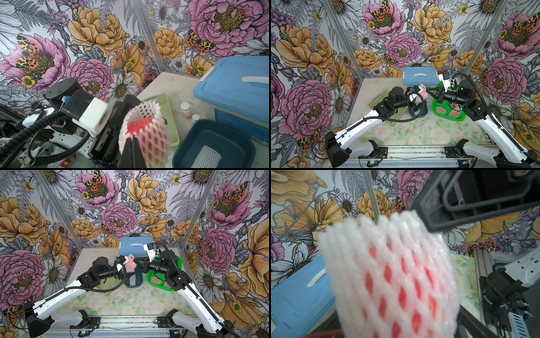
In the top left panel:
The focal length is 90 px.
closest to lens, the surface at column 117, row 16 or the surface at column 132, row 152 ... The surface at column 132, row 152
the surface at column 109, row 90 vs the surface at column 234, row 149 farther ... The surface at column 109, row 90
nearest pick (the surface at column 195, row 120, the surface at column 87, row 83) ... The surface at column 195, row 120
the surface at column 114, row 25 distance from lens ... 654 millimeters
